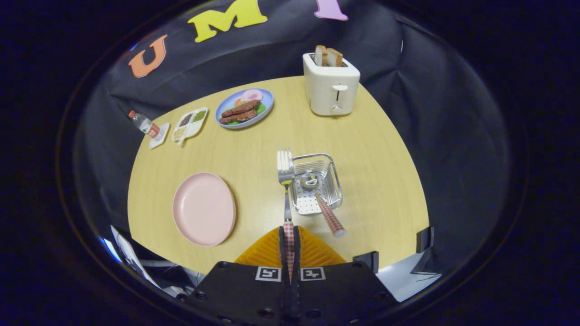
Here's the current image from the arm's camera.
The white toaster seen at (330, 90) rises 17.4 cm from the table.
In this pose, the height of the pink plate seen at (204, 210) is 2.9 cm.
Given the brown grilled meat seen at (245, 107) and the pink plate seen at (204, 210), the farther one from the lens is the brown grilled meat.
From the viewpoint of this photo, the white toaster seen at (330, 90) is 29.8 cm away.
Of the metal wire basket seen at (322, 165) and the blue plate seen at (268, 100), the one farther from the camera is the blue plate.
